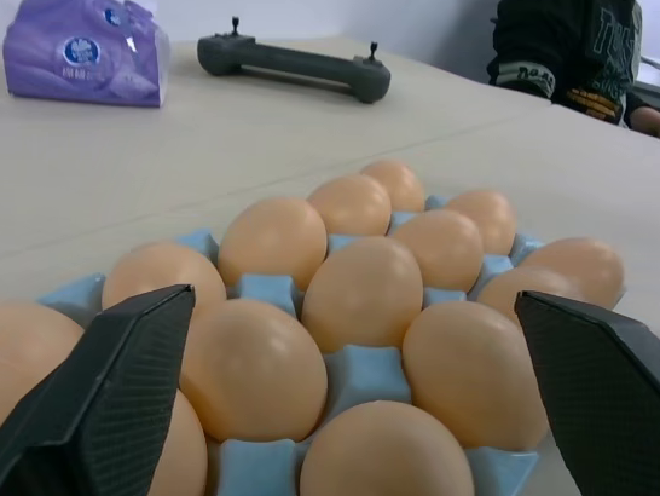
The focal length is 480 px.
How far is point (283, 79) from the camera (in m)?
0.561
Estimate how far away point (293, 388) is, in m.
0.122
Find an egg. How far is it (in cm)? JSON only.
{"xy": [387, 486], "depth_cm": 9.7}
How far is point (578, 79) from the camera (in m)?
1.038
